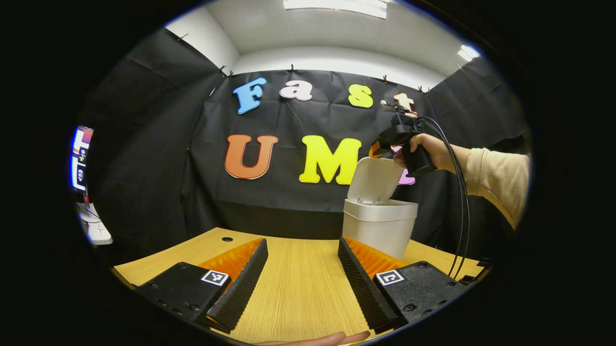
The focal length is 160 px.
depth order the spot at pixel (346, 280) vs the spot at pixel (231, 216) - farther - the spot at pixel (231, 216)
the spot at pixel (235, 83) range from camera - 32.9 in
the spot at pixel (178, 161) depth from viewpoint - 24.0 in
